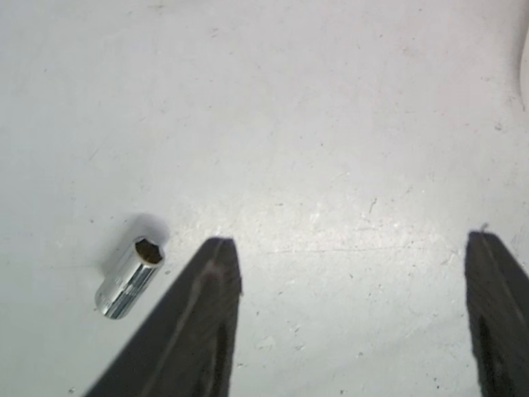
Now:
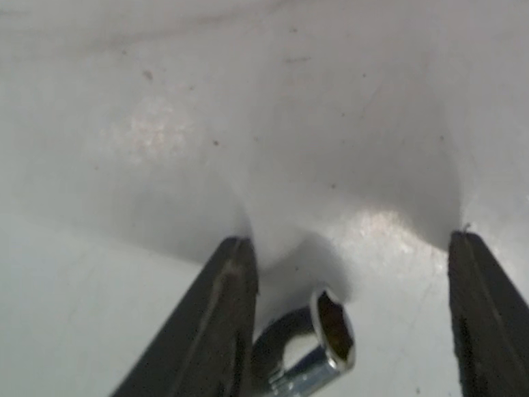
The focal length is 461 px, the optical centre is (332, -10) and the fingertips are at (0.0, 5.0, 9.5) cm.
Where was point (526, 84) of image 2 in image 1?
[80, 29]
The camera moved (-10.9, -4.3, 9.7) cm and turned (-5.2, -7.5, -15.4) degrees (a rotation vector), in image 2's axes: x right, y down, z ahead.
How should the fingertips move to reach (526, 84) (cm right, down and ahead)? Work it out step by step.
In image 1: (80, 29)
Lens distortion: small
With the camera's turn undone = (80, 29) rotated by (5.2, 7.5, 15.4) degrees = (157, -70)
Parallax in x = 157 - 526 = -369 px
Pixels from centre = 157 - 332 = -175 px
Depth = (focal length * move right - pixels from centre * move ahead) / parallax = (461 * (-10.9) - (-175) * 9.7) / (-369) = (-5024.9 - (-1697.5)) / (-369) = -3327.4 / (-369) = 9.0 cm
Right of the camera = (x - centre x) * depth / focal length = (526 - 332) * 9.0 / 461 = 3.8 cm
Down from the camera = (y - centre y) * depth / focal length = (84 - (-10)) * 9.0 / 461 = 1.8 cm
Offset = (right, down, depth) - fingertips = (3.8, 1.8, 9.0) - (0.0, 5.0, 9.5) = (3.8, -3.2, -0.5) cm
Between the fingers? no
